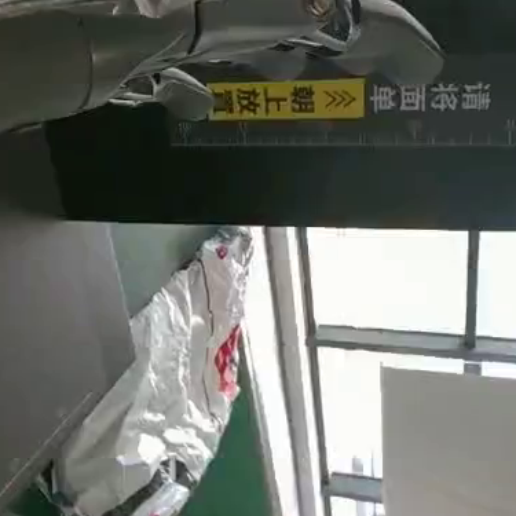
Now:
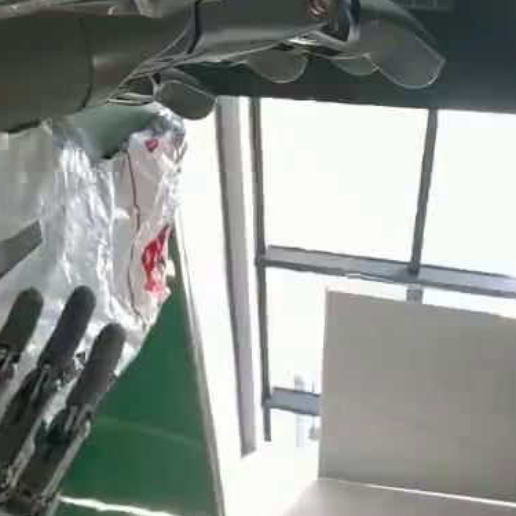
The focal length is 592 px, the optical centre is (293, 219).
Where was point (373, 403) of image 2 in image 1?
[440, 487]
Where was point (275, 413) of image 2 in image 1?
[336, 501]
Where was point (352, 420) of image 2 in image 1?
[421, 507]
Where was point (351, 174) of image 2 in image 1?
[398, 249]
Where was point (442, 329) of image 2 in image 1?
[508, 404]
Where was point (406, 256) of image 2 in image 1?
[460, 329]
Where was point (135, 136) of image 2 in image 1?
[206, 245]
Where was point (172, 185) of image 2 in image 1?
[241, 287]
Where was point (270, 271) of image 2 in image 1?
[322, 351]
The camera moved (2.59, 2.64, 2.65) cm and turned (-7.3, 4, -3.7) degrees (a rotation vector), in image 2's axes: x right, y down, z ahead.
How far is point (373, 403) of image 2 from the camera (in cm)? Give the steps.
Match in image 1: (440, 487)
Lens distortion: small
Corrected for the turn = (440, 487) rotated by (7.3, -4, 3.7) degrees = (377, 405)
Shift in x = 377 - 373 = 4 px, too small to triangulate
Depth ≈ 320.7 cm
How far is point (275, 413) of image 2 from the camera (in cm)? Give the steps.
Match in image 1: (336, 501)
Lens distortion: small
Corrected for the turn = (336, 501) rotated by (7.3, -4, 3.7) degrees = (278, 414)
Shift in x = 278 - 275 = 3 px, too small to triangulate
Depth ≈ 396.7 cm
